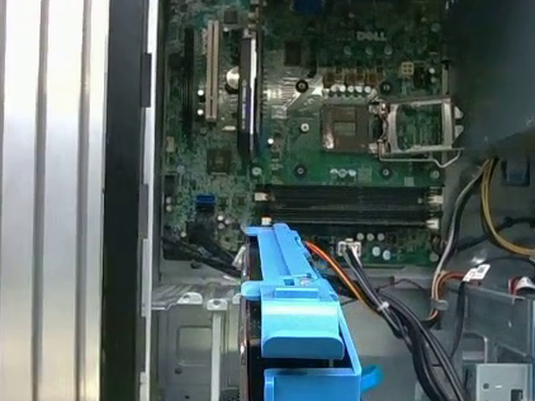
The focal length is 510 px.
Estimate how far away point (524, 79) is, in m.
0.321
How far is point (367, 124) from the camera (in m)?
0.439
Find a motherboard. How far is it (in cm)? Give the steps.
Location: (311, 116)
Endpoints: (303, 235), (315, 1)
Size in pixels = √((315 − 303)² + (235 − 1)²) = 234 px
True size ≈ 20.7 cm
Depth = focal length × true size ÷ size in pixels = 510 × 20.7 ÷ 234 = 45.1 cm
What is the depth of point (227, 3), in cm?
44.5
